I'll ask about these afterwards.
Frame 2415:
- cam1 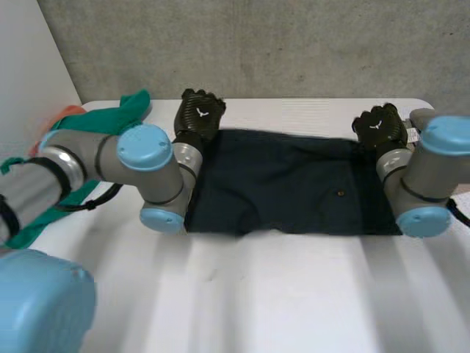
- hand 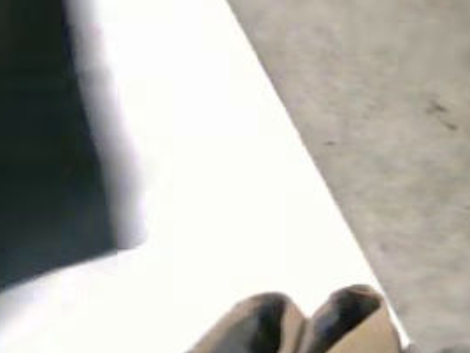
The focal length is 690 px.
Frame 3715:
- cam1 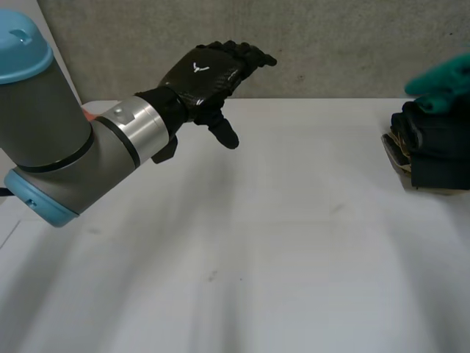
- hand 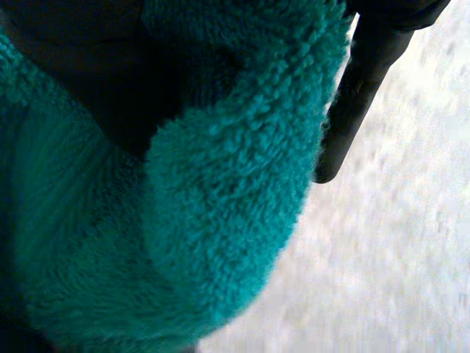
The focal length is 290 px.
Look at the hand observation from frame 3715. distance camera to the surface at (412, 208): 0.554 m
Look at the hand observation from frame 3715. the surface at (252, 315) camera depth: 0.494 m
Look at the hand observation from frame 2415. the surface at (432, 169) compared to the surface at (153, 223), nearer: the surface at (153, 223)
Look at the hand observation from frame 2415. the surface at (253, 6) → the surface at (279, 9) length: 0.021 m
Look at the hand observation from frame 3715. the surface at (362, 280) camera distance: 0.529 m
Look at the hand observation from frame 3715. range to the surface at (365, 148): 0.546 m
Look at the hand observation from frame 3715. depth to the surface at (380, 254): 0.538 m
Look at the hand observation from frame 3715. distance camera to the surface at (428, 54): 0.582 m
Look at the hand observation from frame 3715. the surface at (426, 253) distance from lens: 0.553 m
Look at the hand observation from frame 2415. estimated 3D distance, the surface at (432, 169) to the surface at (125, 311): 0.339 m
